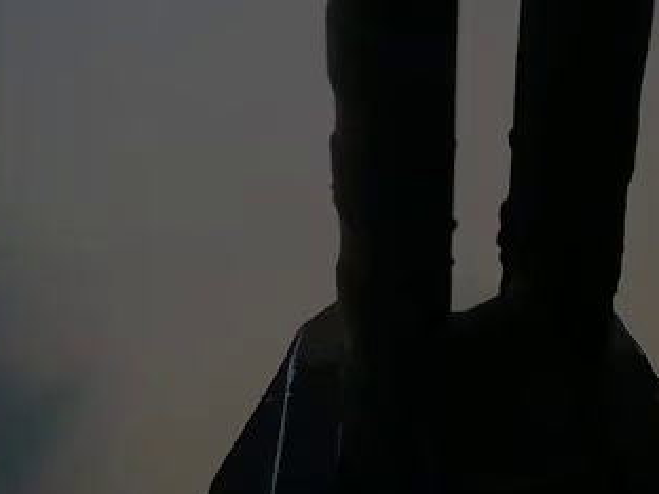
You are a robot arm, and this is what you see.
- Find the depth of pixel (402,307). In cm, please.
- It's about 6.7 centimetres away.
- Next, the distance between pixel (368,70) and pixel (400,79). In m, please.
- I get 0.002 metres.
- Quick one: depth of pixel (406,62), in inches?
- It's about 2.3 inches away.
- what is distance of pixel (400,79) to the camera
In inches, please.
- Pixel (400,79) sits about 2.3 inches away.
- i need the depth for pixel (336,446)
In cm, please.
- Roughly 7.3 centimetres.
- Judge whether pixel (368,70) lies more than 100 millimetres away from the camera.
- no
